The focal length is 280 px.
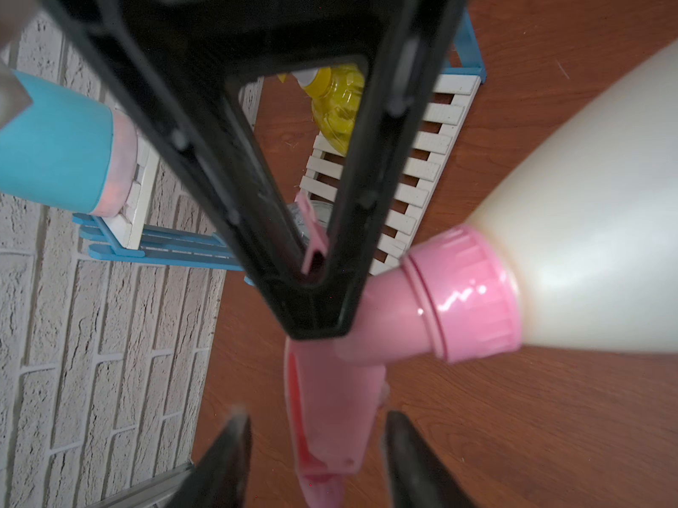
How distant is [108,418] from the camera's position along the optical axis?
0.503 meters

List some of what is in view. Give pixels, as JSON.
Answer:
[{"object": "yellow bottle", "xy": [338, 100]}]

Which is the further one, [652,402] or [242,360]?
[242,360]

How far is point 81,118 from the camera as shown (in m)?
0.183

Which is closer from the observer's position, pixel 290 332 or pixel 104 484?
pixel 290 332

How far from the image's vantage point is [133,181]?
0.218 meters

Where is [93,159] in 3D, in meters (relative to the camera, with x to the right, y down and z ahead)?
(-0.173, -0.062, 0.191)

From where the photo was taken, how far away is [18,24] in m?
0.069

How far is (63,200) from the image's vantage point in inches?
7.84

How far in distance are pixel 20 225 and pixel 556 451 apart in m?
0.696

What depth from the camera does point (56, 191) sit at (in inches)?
7.51

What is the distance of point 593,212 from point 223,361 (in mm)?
646

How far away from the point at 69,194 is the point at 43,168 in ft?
0.078

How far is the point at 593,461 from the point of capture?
263mm

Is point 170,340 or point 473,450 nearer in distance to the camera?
point 473,450

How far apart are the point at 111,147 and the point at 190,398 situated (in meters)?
0.609

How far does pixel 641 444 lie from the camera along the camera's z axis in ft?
0.816

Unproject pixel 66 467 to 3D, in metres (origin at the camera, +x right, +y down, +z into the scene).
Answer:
(-0.487, 0.357, 0.465)
